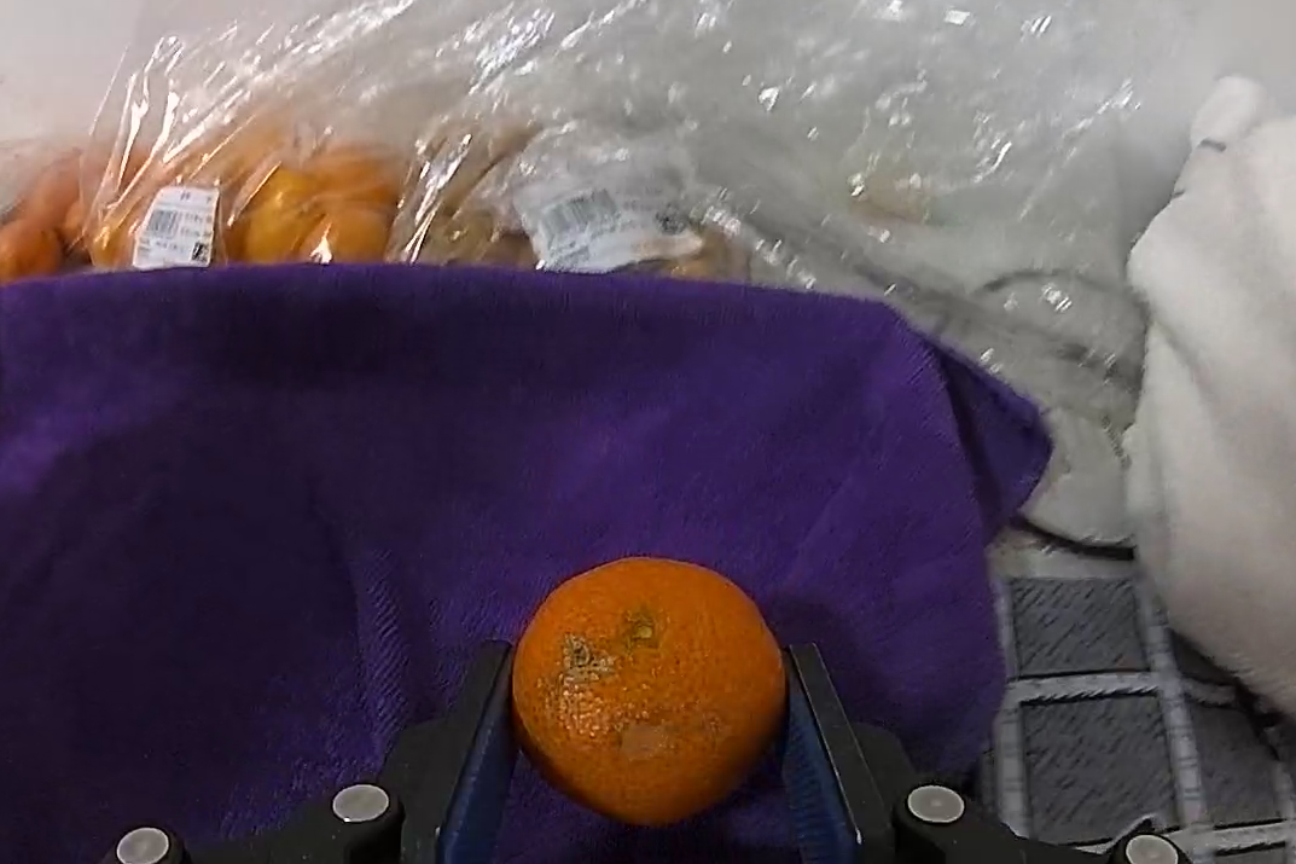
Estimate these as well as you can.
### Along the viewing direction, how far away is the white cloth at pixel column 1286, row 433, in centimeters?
Approximately 12.4 cm.

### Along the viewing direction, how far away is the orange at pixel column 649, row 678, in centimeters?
Approximately 9.9 cm.

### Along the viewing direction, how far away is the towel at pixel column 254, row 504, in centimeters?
Approximately 17.6 cm.

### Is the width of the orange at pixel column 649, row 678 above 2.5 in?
no

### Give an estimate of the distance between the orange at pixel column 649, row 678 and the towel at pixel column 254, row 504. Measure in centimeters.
About 13.0 cm apart.

